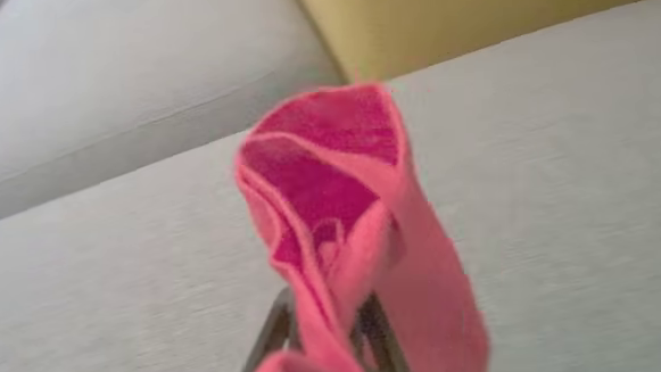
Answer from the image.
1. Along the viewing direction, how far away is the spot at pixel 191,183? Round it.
36 centimetres, roughly.
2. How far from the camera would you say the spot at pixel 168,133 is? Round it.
57 centimetres or so.
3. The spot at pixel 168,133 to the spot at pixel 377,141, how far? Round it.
About 49 centimetres apart.
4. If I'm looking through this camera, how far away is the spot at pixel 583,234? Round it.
Roughly 24 centimetres from the viewpoint.
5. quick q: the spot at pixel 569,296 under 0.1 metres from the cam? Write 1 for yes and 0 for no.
0
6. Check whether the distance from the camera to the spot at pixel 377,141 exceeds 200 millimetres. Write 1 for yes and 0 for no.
0
